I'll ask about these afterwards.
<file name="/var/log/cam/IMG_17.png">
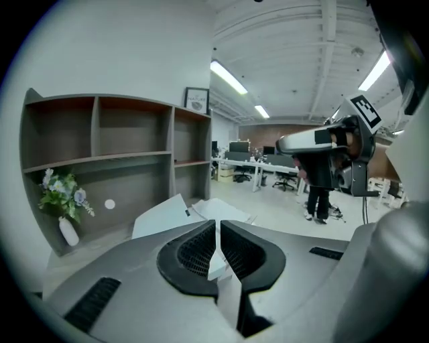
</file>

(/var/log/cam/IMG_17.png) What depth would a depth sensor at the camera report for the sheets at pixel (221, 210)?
57.3 centimeters
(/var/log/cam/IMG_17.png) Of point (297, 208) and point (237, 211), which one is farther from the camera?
Point (297, 208)
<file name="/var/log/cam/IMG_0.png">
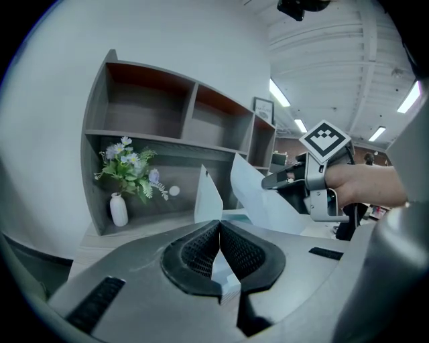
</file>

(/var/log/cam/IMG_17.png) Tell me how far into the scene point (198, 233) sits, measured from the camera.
7.7 centimeters
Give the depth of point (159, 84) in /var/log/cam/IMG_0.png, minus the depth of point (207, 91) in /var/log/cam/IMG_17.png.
-28.3 centimeters
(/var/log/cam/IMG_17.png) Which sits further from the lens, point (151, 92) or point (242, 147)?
Point (242, 147)
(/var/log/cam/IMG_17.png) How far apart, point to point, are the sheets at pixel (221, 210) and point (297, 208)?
206.8 centimeters
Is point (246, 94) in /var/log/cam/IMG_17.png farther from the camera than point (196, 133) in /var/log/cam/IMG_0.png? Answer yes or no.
Yes
